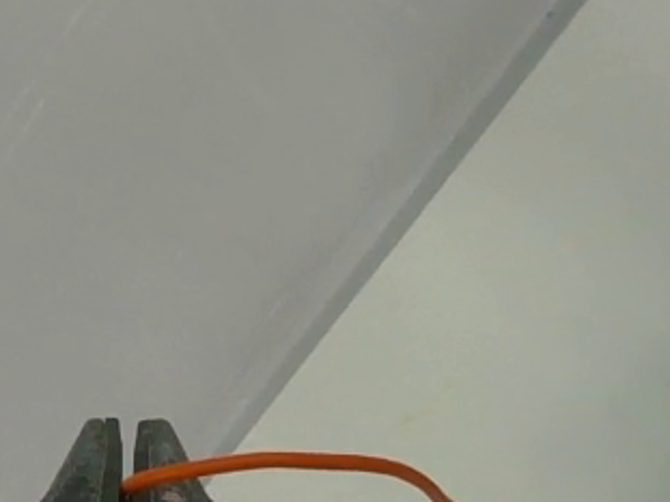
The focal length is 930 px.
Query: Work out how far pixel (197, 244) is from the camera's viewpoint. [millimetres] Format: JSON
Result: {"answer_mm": 531}
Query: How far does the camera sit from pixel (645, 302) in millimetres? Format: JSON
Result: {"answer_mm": 476}
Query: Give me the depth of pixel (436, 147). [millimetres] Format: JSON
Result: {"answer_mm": 602}
